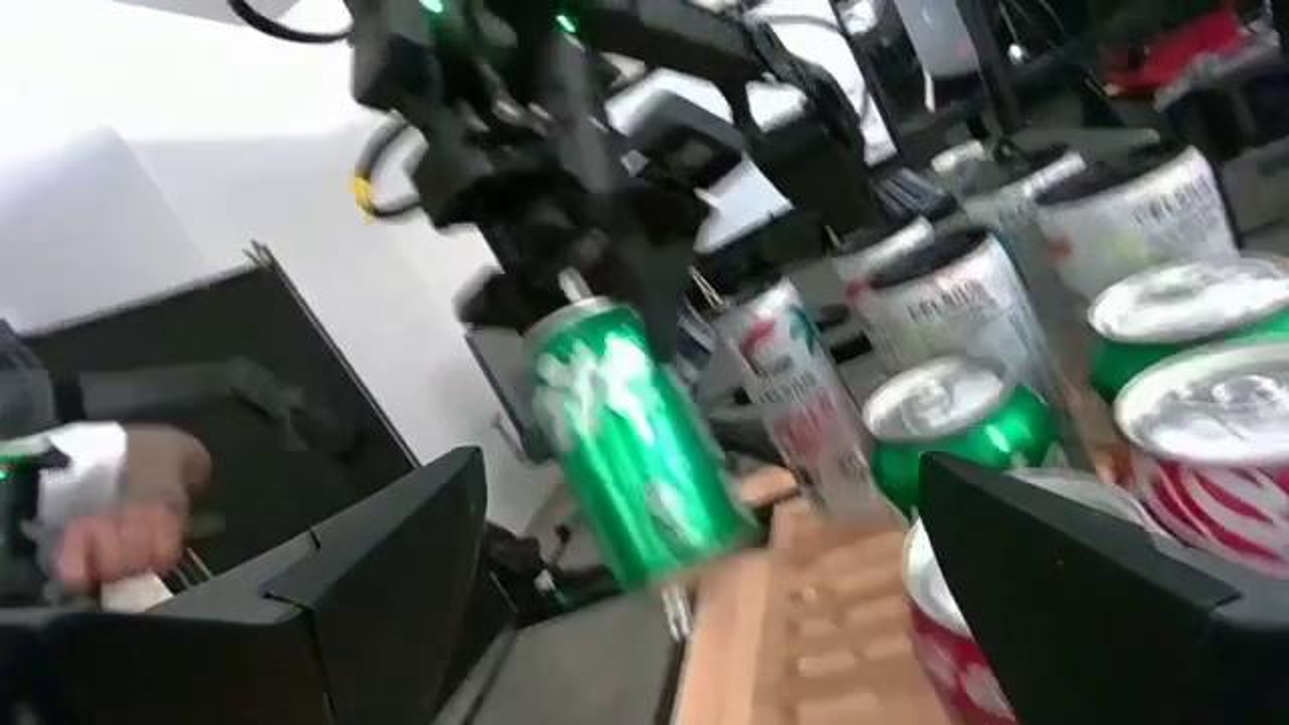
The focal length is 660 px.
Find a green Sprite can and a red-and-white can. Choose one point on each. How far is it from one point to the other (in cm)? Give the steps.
Green Sprite can: at (637, 454), depth ≈ 26.0 cm
Red-and-white can: at (1201, 409), depth ≈ 15.9 cm
Difference across the image ≈ 14.4 cm
Depth difference = 26.0 − 15.9 = 10.1 cm
Total distance = √(difference across the image² + depth difference²) = √(14.4² + 10.1²) = 17.6 cm
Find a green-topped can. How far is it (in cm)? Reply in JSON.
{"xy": [1183, 305], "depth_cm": 20.1}
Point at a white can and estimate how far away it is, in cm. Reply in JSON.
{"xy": [1130, 214], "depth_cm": 23.7}
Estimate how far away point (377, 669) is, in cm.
7.1
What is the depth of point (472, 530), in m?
0.096
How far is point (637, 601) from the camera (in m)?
0.798
